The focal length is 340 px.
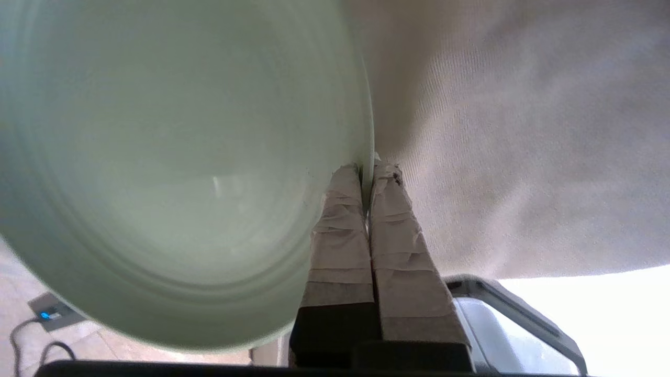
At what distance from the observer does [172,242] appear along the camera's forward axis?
210 mm

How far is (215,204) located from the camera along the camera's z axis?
0.203m

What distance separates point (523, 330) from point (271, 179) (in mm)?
375

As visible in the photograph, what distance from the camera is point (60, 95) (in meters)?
0.181

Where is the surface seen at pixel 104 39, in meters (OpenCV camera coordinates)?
(-0.120, -0.078, 0.172)

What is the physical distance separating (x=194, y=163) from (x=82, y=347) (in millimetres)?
1167

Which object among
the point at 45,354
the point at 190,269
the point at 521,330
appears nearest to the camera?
the point at 190,269

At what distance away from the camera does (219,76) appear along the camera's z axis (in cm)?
17.6

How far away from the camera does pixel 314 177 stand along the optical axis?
6.94 inches

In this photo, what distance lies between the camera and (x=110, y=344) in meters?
0.967

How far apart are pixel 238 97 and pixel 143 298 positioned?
5.26 inches

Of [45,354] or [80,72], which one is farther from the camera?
[45,354]

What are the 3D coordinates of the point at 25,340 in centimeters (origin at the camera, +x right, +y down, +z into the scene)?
(-98.7, 47.5, 105.5)

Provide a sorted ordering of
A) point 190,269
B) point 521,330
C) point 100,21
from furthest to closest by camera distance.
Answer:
1. point 521,330
2. point 190,269
3. point 100,21

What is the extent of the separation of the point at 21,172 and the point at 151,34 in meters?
0.106

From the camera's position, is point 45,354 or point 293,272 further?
point 45,354

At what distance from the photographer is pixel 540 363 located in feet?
1.319

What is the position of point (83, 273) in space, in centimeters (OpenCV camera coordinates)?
(-14.8, 4.9, 19.5)

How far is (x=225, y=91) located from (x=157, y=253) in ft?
0.365

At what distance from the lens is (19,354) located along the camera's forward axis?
1.082 m

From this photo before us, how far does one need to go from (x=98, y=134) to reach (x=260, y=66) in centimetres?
10.8

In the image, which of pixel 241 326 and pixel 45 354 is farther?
pixel 45 354

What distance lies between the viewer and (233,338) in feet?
0.593
